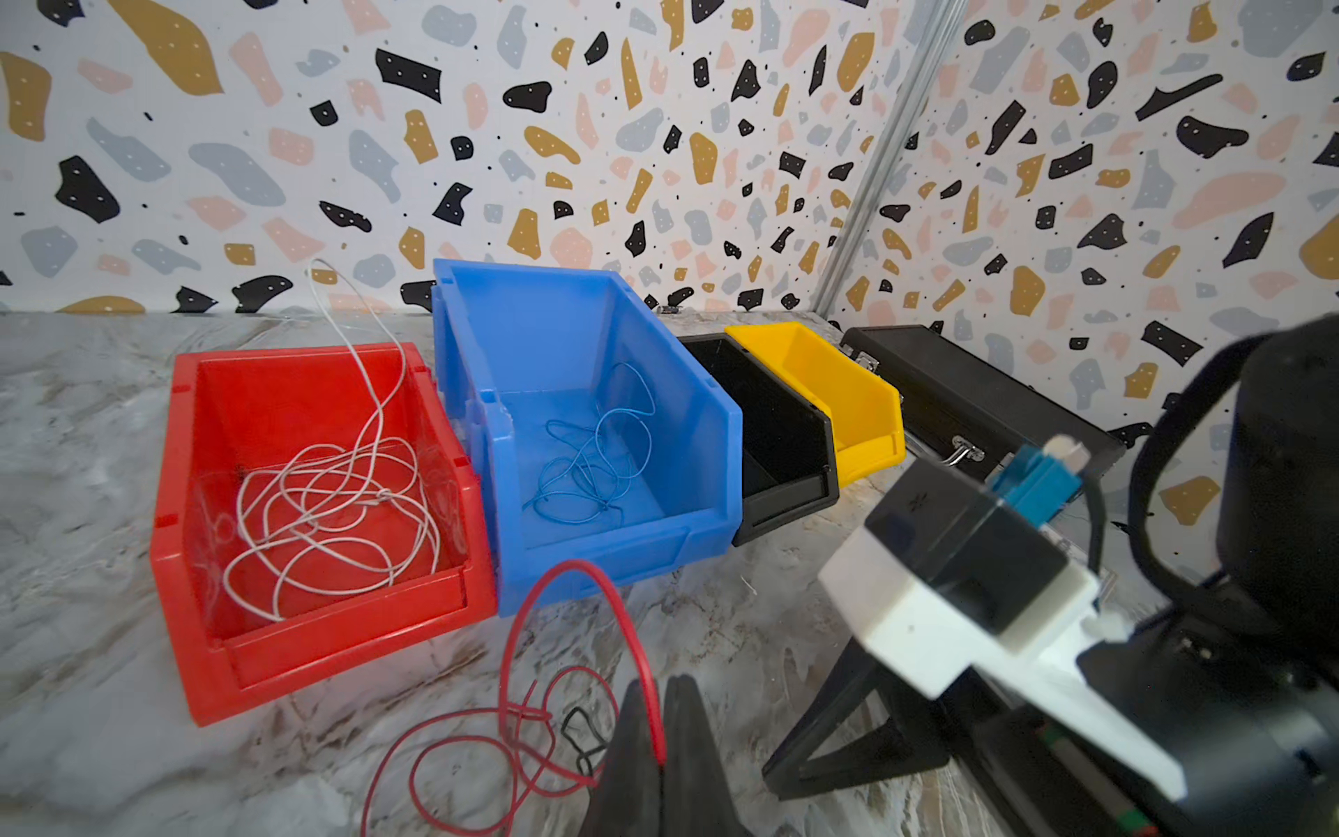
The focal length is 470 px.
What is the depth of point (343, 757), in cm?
20.6
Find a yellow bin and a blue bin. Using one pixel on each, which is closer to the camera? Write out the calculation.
Yellow bin: pixel (858, 399), depth ≈ 48.0 cm
Blue bin: pixel (537, 333), depth ≈ 40.1 cm
Comparison: 40.1 < 48.0
Closer to the camera: blue bin
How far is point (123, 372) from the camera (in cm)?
33.7
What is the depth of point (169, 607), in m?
0.18
